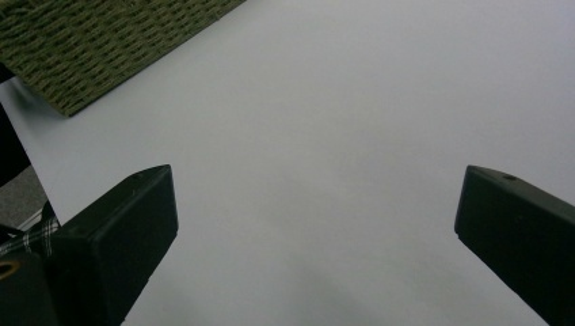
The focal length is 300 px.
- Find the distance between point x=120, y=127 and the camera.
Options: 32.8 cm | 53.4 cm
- 32.8 cm
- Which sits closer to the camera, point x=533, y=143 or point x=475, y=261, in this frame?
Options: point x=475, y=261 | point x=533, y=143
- point x=475, y=261
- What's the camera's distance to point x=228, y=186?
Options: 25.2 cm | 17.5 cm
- 25.2 cm
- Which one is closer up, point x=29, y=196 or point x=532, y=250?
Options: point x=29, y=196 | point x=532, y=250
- point x=532, y=250
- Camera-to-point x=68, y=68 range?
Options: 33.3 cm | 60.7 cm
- 33.3 cm
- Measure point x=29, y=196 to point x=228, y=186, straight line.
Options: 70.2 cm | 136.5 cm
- 136.5 cm
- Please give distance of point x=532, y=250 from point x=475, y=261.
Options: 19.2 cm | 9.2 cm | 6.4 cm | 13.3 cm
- 13.3 cm
